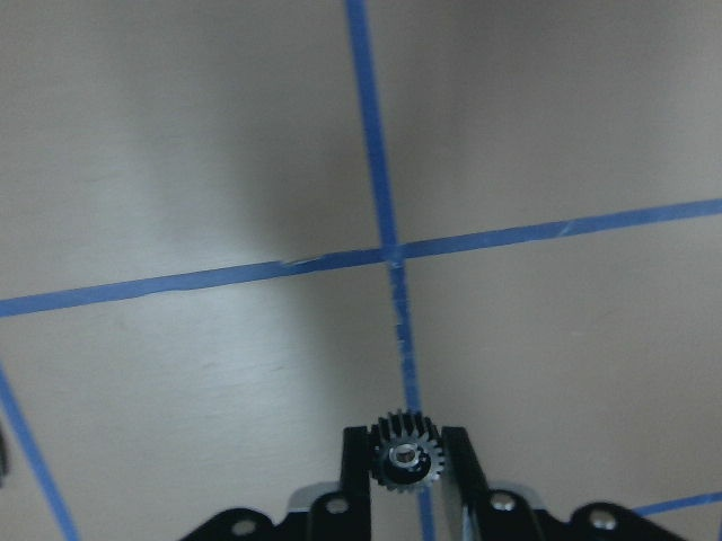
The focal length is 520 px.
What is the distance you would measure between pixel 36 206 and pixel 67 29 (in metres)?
0.09

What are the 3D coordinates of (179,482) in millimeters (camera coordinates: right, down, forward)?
(-121, 139, 345)

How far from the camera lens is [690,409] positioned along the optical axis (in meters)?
0.37

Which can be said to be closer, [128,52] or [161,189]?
[128,52]

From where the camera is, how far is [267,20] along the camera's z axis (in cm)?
25.3

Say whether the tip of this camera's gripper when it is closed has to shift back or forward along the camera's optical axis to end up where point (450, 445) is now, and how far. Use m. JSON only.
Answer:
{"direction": "back", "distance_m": 0.018}

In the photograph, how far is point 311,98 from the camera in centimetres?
26.8

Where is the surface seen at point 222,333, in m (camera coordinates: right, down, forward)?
(-0.083, 0.036, 0.309)

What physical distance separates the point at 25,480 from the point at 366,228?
270 millimetres

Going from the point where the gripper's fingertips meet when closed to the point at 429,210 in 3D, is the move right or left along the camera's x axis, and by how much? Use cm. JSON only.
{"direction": "right", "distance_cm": 2.4}

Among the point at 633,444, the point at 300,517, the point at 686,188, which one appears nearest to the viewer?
the point at 300,517

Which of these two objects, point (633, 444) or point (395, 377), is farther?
point (633, 444)

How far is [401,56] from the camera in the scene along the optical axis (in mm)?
265

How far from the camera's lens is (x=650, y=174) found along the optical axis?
0.30m

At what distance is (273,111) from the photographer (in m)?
0.27

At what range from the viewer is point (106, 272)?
0.29 metres

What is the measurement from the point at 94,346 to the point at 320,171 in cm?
16.7

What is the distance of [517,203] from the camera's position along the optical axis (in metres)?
0.30

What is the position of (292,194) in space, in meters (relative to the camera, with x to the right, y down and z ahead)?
(-0.039, -0.043, 0.284)

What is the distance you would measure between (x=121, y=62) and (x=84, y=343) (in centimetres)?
15.7

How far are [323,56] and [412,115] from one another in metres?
0.05

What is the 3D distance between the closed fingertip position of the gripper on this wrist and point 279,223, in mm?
165

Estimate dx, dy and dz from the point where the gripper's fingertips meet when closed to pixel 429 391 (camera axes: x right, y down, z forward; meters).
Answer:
(0.030, 0.020, 0.180)

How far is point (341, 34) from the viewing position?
258mm

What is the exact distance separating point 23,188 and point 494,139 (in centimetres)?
24.9

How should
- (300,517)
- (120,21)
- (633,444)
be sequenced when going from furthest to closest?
1. (633,444)
2. (120,21)
3. (300,517)

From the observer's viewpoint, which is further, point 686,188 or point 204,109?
point 686,188
